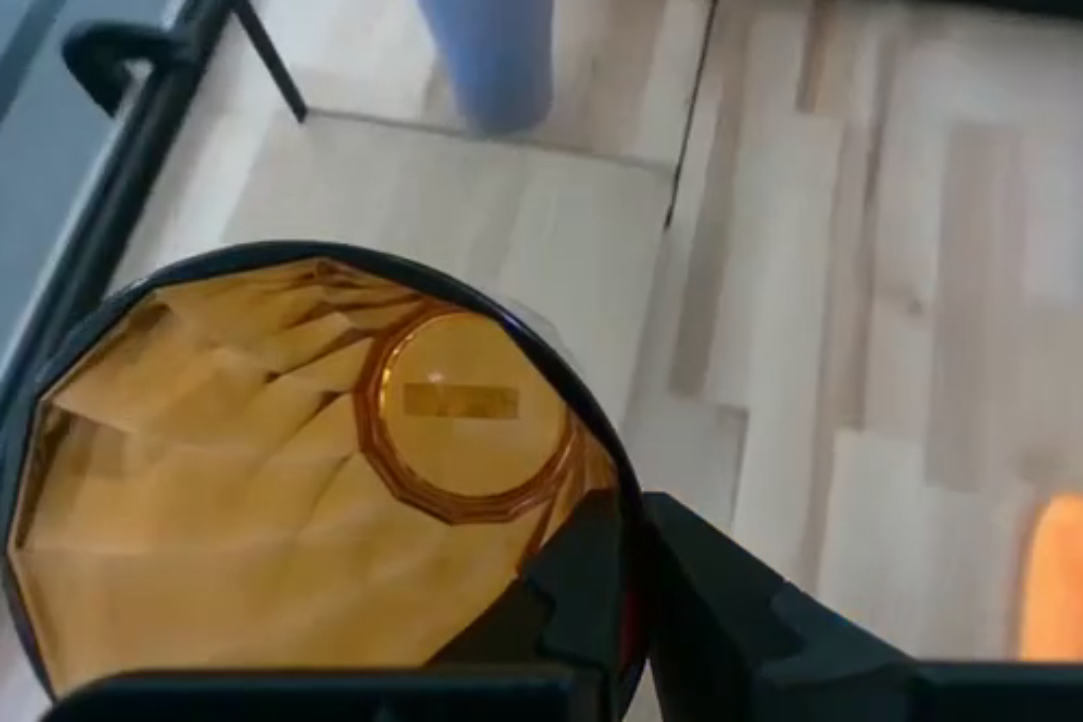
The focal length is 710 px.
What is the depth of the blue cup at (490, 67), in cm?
37.8
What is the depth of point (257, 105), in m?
0.427
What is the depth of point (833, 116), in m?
0.409
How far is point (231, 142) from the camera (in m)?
0.420
